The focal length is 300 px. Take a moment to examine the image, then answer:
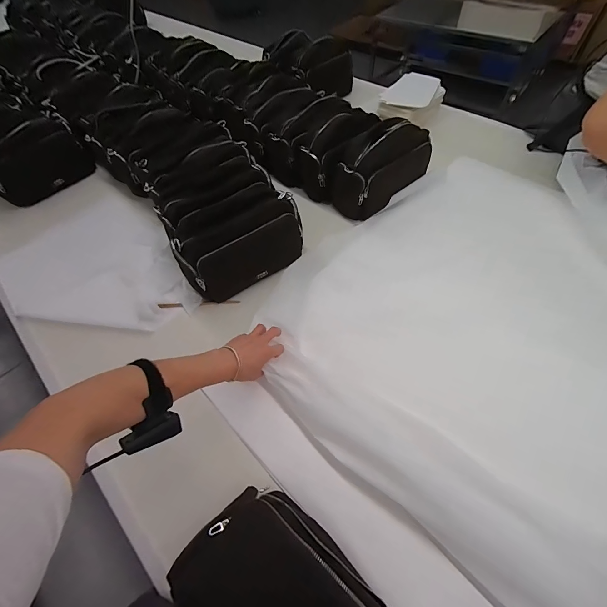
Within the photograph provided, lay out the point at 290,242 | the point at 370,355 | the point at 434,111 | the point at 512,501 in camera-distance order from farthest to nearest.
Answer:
the point at 434,111 → the point at 290,242 → the point at 370,355 → the point at 512,501

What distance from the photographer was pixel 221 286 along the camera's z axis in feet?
2.064

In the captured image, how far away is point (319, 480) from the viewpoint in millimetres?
481

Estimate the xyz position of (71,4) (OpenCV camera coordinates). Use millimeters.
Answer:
(-1163, -1494, 1508)

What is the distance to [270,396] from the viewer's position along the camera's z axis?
528mm

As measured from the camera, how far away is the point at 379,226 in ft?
2.536

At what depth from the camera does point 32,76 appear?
3.500ft

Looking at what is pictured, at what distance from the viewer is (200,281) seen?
1.991 feet

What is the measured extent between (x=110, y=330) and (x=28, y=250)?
356mm

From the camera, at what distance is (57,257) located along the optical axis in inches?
27.47

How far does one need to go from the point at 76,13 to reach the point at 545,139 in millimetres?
2167

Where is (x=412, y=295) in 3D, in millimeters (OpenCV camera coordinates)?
(248, -19, 685)

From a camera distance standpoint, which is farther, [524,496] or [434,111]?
[434,111]

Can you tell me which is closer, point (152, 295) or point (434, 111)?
point (152, 295)

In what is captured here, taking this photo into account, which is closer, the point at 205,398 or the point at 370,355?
the point at 205,398

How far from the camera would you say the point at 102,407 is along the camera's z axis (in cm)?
30.6

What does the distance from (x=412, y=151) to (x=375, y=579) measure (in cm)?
82.5

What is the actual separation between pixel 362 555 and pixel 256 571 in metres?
0.201

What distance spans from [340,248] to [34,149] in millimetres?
907

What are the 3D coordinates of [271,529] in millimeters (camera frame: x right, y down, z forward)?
(-37, 260, 346)

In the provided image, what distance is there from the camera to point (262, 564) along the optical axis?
32.3 centimetres

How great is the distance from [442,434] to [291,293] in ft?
1.244

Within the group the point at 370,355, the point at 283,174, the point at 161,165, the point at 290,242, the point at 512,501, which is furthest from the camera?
the point at 283,174
